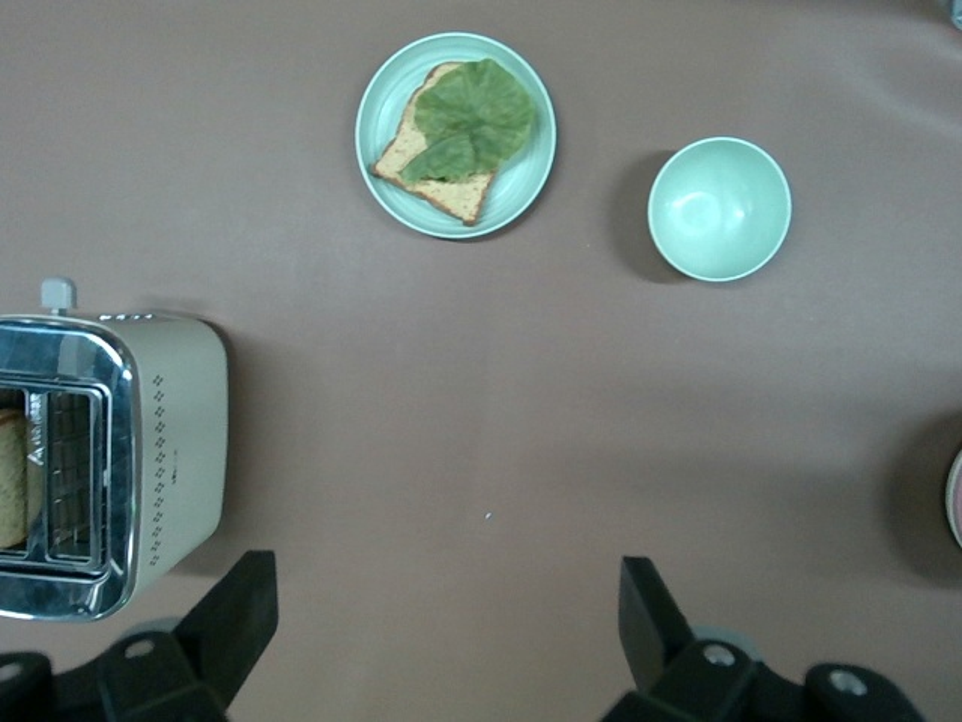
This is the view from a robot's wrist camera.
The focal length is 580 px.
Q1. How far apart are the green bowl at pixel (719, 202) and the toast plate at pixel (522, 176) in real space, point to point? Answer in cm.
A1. 20.1

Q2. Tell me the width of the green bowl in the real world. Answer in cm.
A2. 13.4

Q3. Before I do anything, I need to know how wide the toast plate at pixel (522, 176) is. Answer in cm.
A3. 20.0

